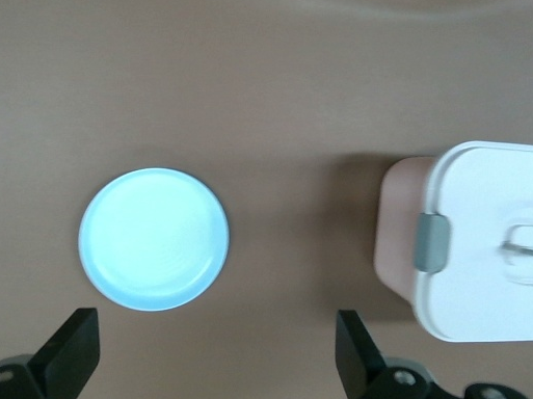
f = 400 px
The forward offset of the blue plate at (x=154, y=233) from the gripper's fingertips along the gripper's pointing direction is 36.0 centimeters.
The horizontal offset in the image from the tool tip to the blue plate is 10.5 centimeters to the left.
